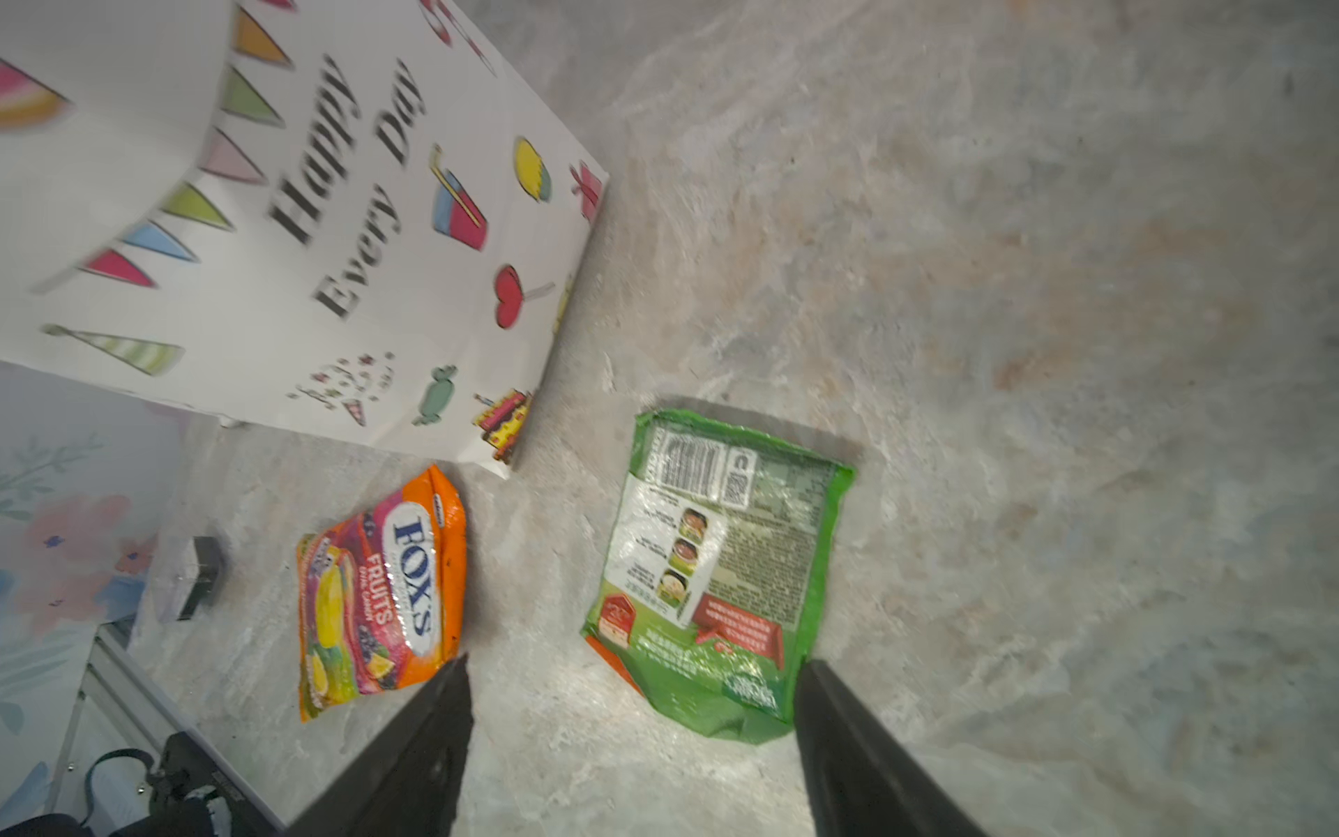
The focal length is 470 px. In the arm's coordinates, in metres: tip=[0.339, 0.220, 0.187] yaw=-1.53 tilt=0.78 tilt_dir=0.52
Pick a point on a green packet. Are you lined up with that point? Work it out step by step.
Green packet: pixel (724, 572)
Going straight down, the gripper lands at: (759, 586)
Gap right in the picture ≈ -0.019 m
Gap up in the picture ≈ 0.006 m
Picture right, in the arm's axes = (cos(yaw), sin(yaw)) = (cos(-1.53), sin(-1.53)) = (0.041, -0.999)
Picture up, in the arm's axes = (-sin(yaw), cos(yaw)) = (0.999, 0.041)
Move = gap right × picture right + gap up × picture up = -0.019 × (0.041, -0.999) + 0.006 × (0.999, 0.041) = (0.005, 0.019) m
Target = tip + move = (0.339, 0.220) + (0.005, 0.019) = (0.344, 0.239) m
Distance to move = √(0.005² + 0.019²) = 0.01965 m
Lined up (within 0.02 m)? 0.01965 < 0.02, so yes
